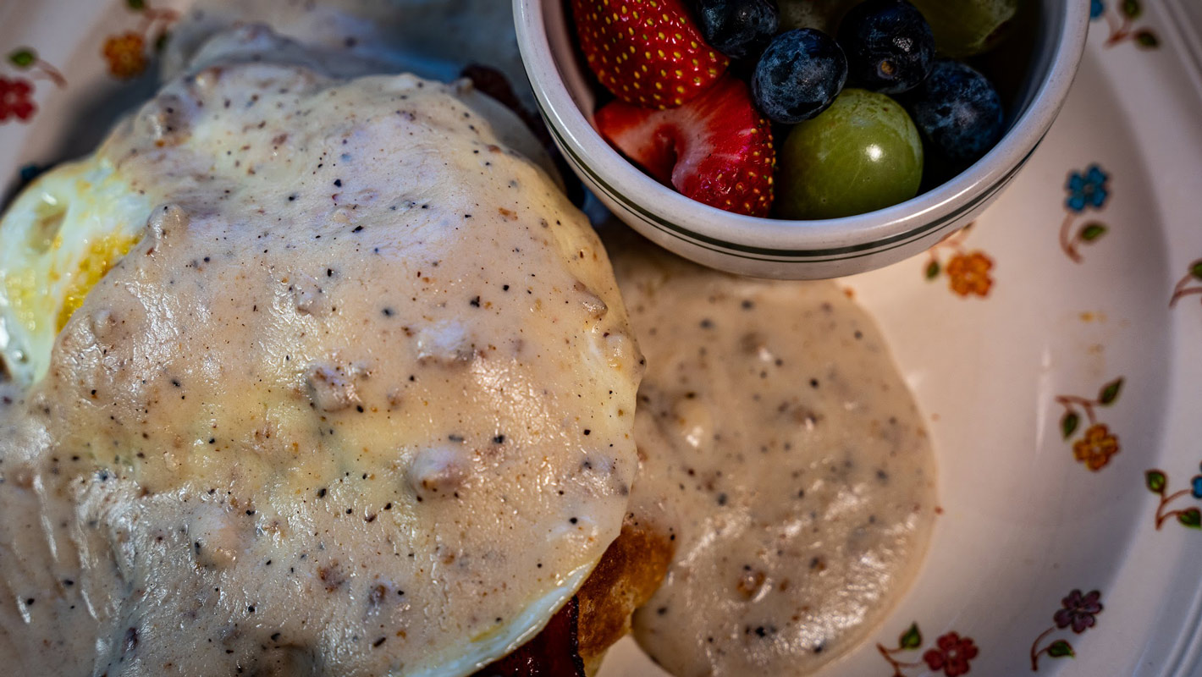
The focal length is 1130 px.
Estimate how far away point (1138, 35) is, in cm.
20.5
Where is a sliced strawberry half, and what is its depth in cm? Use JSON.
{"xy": [702, 147], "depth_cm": 17.1}
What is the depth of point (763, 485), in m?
0.192
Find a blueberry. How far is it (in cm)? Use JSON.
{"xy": [957, 111], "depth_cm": 16.8}
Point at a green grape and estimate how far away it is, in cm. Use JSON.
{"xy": [849, 159], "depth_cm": 16.4}
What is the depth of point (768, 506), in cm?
19.1
